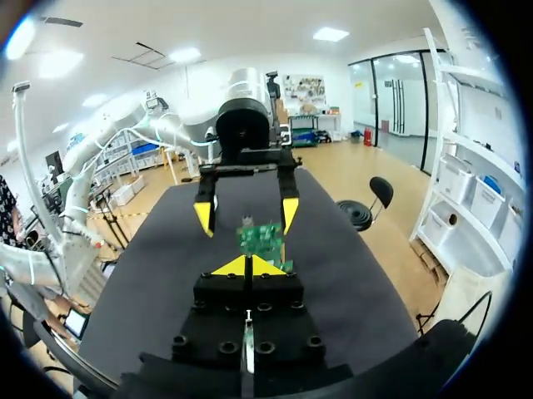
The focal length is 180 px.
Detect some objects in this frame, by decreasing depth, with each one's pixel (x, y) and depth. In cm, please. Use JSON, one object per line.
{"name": "blue storage bin", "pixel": [146, 147], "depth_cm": 367.3}
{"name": "red fire extinguisher", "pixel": [367, 132], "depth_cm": 334.6}
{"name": "white storage bin", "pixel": [137, 184], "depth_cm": 286.0}
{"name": "white storage bin", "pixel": [125, 194], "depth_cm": 250.2}
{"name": "black stool", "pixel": [360, 215], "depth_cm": 101.6}
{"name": "green circuit board", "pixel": [266, 241], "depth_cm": 26.5}

